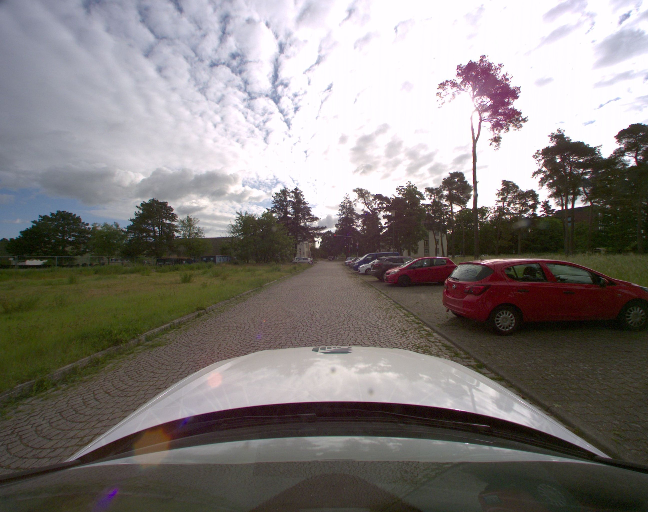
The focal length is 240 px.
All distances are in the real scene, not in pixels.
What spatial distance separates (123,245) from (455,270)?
93649mm

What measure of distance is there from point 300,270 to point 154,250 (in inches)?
2188

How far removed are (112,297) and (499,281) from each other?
506 inches

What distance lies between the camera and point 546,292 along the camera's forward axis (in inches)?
187

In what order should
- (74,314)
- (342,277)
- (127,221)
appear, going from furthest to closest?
(127,221), (342,277), (74,314)

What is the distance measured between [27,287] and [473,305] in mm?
21752

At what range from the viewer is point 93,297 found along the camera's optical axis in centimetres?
1000

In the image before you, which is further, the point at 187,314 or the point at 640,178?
the point at 640,178

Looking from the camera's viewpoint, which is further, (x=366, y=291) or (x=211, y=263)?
(x=211, y=263)

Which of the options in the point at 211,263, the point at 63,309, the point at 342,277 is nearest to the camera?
the point at 63,309

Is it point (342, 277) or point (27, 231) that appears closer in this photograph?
point (342, 277)

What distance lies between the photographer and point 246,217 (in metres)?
44.0

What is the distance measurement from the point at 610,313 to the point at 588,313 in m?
0.42

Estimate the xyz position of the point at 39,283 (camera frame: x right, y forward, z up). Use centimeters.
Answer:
(-1921, 1610, -190)

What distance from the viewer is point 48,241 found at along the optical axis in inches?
2601

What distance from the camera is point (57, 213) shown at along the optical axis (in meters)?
70.1

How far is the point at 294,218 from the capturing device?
62.9 m

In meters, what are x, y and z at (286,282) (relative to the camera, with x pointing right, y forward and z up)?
(-2.70, 15.38, -1.77)

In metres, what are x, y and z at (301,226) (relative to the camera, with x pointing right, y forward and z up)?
(-7.35, 66.89, 7.55)

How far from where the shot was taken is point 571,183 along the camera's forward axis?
120 ft

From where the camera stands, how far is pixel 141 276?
2163 cm

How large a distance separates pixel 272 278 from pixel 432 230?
71.4m

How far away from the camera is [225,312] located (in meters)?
7.25
